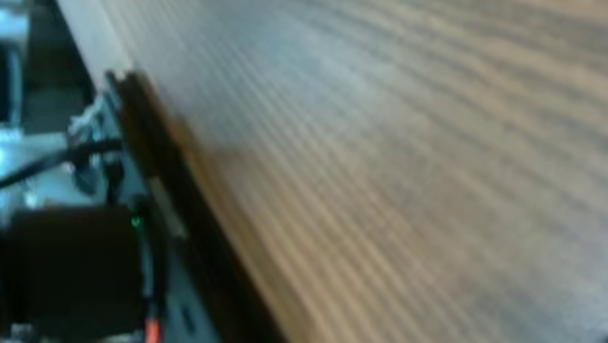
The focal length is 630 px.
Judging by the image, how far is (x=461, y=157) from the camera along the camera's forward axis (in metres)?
0.164

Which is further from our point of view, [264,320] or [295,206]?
[264,320]

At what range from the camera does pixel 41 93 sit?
3275 millimetres

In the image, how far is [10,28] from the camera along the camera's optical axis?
3.205 meters

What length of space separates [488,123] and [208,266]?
163 mm

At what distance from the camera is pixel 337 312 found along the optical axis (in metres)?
0.218

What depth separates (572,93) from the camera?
135 millimetres

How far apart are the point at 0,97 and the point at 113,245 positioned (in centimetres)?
328.5

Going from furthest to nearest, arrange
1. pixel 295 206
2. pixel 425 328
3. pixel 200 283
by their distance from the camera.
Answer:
pixel 200 283, pixel 295 206, pixel 425 328

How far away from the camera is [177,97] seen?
34.6 cm

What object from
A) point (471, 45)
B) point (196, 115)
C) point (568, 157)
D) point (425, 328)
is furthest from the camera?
point (196, 115)

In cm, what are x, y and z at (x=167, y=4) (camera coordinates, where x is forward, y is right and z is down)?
(35.3, -7.8, -9.5)

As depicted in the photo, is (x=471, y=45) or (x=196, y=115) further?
(x=196, y=115)

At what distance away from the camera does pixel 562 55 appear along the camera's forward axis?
13.7 centimetres

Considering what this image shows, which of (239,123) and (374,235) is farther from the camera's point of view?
(239,123)

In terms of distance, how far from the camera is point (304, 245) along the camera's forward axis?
23.5 cm

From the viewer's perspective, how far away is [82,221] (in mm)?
280

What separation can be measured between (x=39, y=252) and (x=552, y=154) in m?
0.210

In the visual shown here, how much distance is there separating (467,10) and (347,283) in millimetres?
99

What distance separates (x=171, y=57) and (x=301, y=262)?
16.5 centimetres

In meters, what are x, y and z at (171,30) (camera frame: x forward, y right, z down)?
(0.348, -0.074, -0.079)

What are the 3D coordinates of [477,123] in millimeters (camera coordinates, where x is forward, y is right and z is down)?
(159, 44, -12)

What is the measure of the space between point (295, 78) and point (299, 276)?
7.5cm
